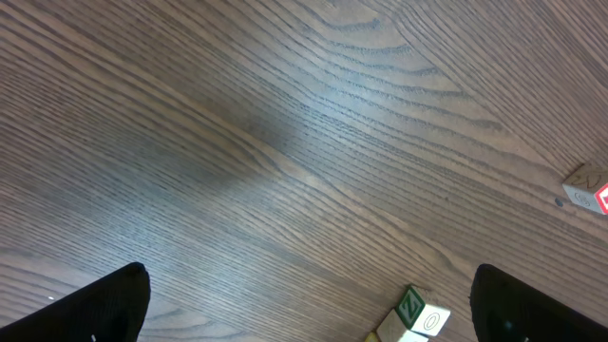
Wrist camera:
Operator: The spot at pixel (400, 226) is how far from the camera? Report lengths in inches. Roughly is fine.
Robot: Roughly 11 in from the viewpoint.
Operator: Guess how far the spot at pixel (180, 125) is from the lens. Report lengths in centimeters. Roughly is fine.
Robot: About 22 cm.
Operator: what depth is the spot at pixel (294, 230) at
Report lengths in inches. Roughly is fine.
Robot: Maybe 10 in.
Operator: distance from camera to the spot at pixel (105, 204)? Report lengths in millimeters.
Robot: 227 mm from the camera.
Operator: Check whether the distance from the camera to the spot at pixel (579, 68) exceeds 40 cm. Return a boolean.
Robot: false
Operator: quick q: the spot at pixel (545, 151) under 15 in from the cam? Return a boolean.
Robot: true
